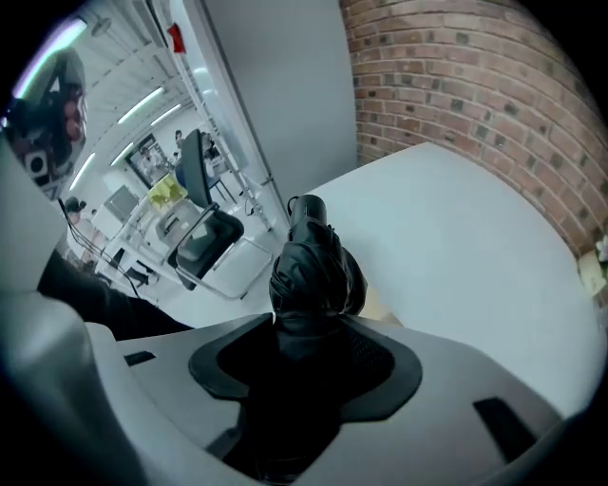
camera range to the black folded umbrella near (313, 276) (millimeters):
97
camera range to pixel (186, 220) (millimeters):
608
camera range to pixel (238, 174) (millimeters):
909
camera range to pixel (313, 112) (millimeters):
436
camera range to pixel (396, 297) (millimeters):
154
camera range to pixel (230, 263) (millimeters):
1216
